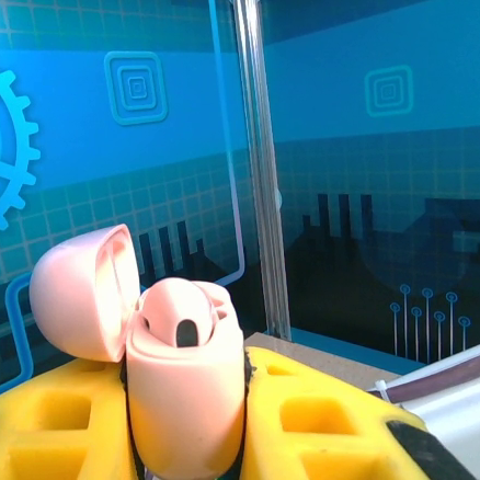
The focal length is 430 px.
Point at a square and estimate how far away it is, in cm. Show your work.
Position in the image: (133, 71)
Edge pixels: (131, 51), (141, 123)
Span in the image = sqrt((141 - 131)^2 + (123 - 51)^2) = 73 px
Real span ≈ 11.5 cm
Depth = focal length * real span / span in the image = 430 * 11.5 / 73 = 67.7 cm
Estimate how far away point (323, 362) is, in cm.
79.5
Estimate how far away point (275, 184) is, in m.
0.892
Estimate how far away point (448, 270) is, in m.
0.692
